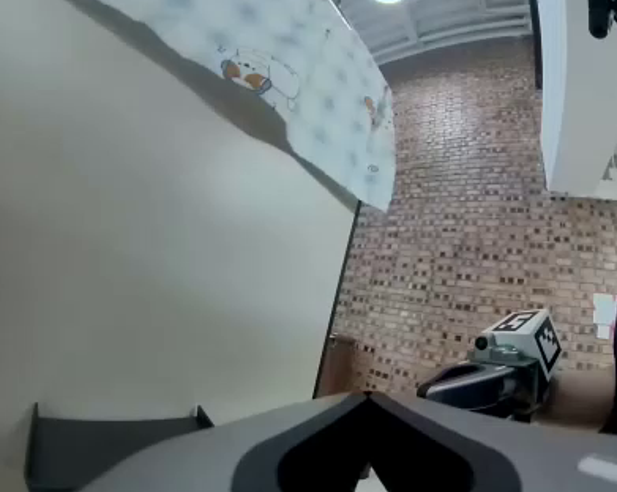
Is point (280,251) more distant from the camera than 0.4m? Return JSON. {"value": false}
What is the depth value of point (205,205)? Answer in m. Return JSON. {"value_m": 0.263}
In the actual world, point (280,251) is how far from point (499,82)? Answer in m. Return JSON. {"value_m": 3.585}
